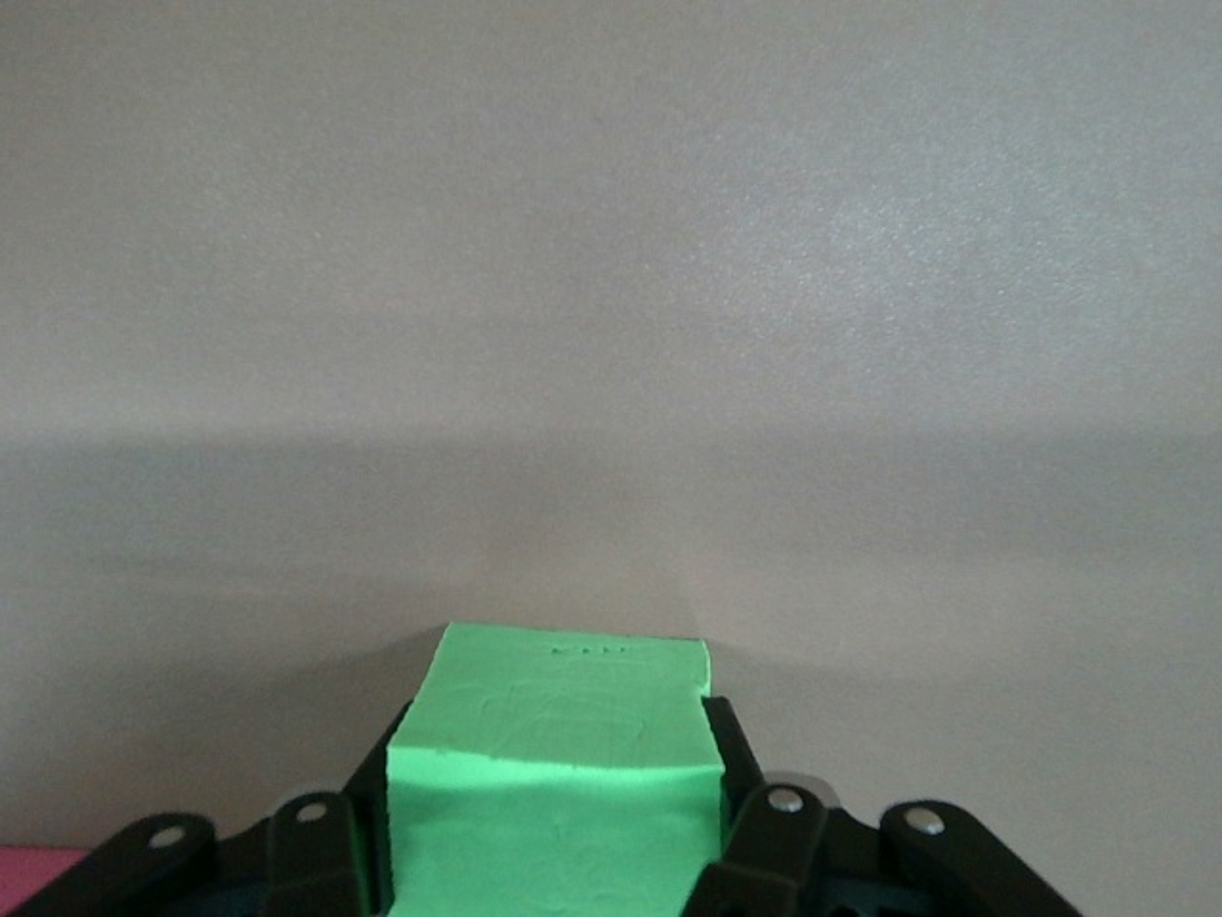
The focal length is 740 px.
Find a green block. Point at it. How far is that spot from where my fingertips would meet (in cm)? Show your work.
Where the fingertips would meet: at (566, 730), depth ≈ 16.4 cm
Green block: at (554, 763), depth ≈ 11.9 cm
Ahead = object depth − fingertip depth = 11.9 − 16.4 = -4.5 cm
Right of the fingertips ≈ 0.1 cm
Down from the fingertips ≈ -1.1 cm
Straight-line distance = √(ahead² + right² + down²) = √((-4.5)² + 0.1² + (-1.1)²) = 4.6 cm
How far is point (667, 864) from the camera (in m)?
0.121
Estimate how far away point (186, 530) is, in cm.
17.2
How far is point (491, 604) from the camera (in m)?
0.176
